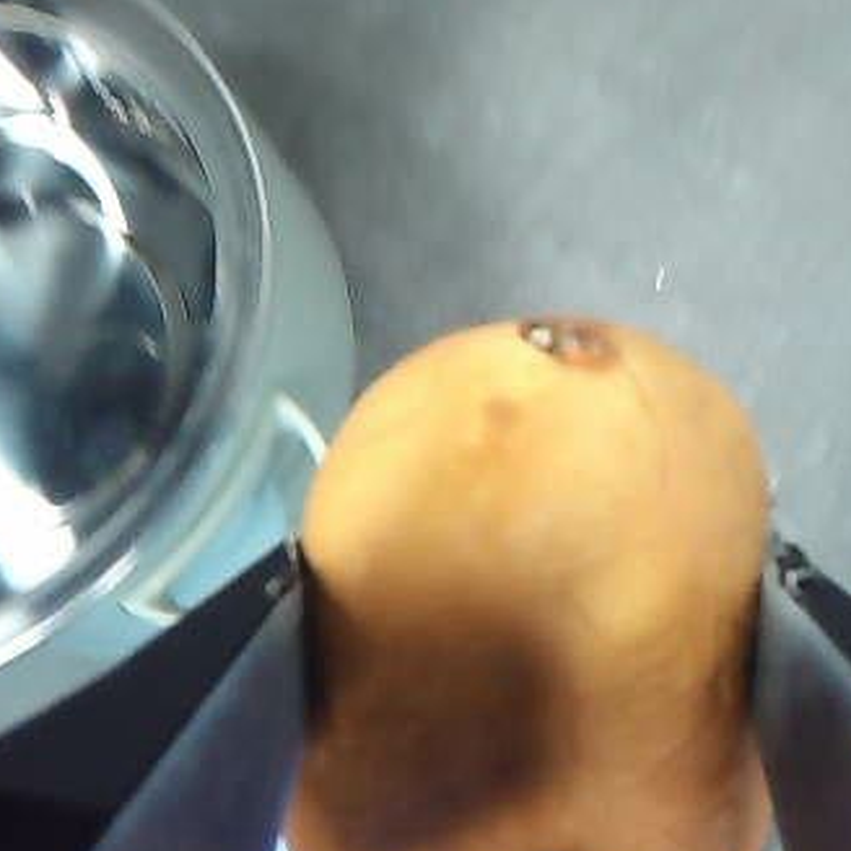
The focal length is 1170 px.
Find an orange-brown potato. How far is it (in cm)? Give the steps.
Location: (538, 515)
Edge pixels: (312, 643), (748, 643)
Size in pixels = 748 − 312 = 436 px
Actual size ≈ 4.3 cm
Depth = focal length × actual size / size in pixels = 1170 × 4.3 / 436 = 11.5 cm
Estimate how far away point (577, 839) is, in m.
0.105
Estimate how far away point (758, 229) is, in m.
0.467
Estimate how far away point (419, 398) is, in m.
0.118
